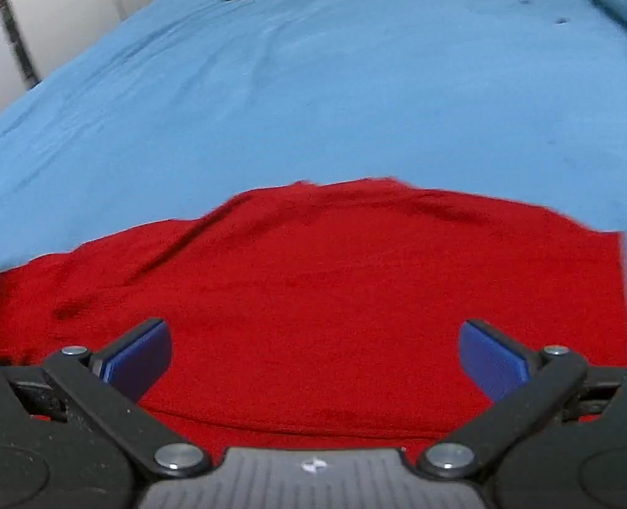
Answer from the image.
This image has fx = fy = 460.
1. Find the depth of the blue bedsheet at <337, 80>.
57.7 cm
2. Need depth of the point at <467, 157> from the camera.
41.5 cm
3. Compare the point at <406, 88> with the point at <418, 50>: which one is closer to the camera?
the point at <406, 88>
